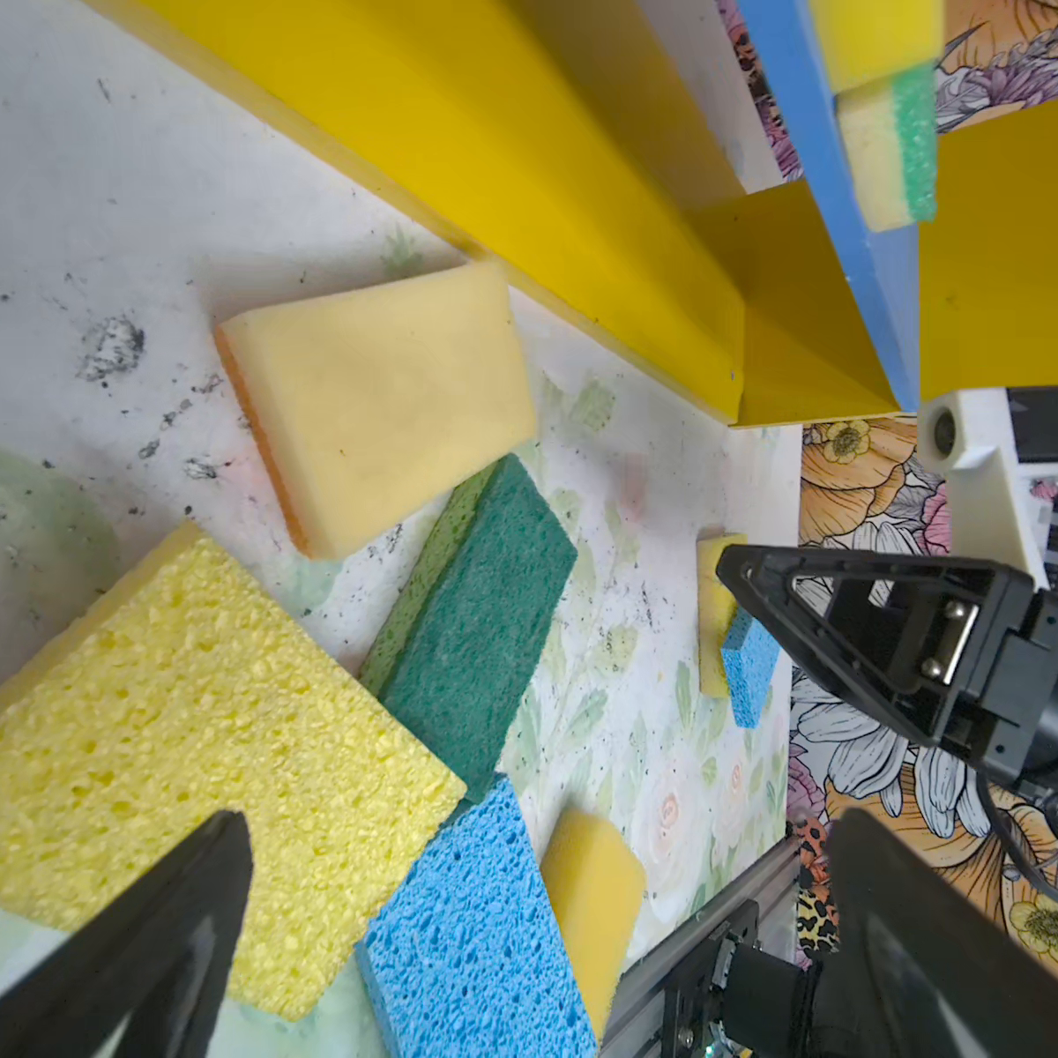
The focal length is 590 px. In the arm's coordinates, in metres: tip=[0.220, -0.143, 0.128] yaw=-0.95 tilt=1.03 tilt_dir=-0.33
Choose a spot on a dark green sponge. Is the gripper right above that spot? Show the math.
Dark green sponge: at (450, 666)
Spot straight below the gripper: (235, 740)
Offset right in the picture ≈ 0.083 m
Offset up in the picture ≈ 0.004 m
Picture right, in the arm's axes = (cos(yaw), sin(yaw)) = (cos(-0.95), sin(-0.95)) = (0.582, -0.813)
Picture up, in the arm's axes = (-sin(yaw), cos(yaw)) = (0.813, 0.582)
Move = offset right * picture right + offset up * picture up = 0.083 * (0.582, -0.813) + 0.004 * (0.813, 0.582) = (0.052, -0.065) m
Goal = tip + move = (0.220, -0.143) + (0.052, -0.065) = (0.272, -0.208) m
Length of the move = sqrt(0.052^2 + (-0.065)^2) = 0.083 m
Lined up (within 0.02 m)? 0.083 >= 0.02, so no
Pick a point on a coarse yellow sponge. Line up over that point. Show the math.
Coarse yellow sponge: at (185, 707)
Spot straight below the gripper: (235, 740)
Offset right in the picture ≈ -0.012 m
Offset up in the picture ≈ 0.010 m
Picture right, in the arm's axes = (cos(yaw), sin(yaw)) = (cos(-0.95), sin(-0.95)) = (0.582, -0.813)
Picture up, in the arm's axes = (-sin(yaw), cos(yaw)) = (0.813, 0.582)
Move = offset right * picture right + offset up * picture up = -0.012 * (0.582, -0.813) + 0.010 * (0.813, 0.582) = (0.001, 0.016) m
Goal = tip + move = (0.220, -0.143) + (0.001, 0.016) = (0.221, -0.127) m
Length of the move = sqrt(0.001^2 + 0.016^2) = 0.016 m
Lined up before the move (within 0.02 m)? 0.016 < 0.02, so yes
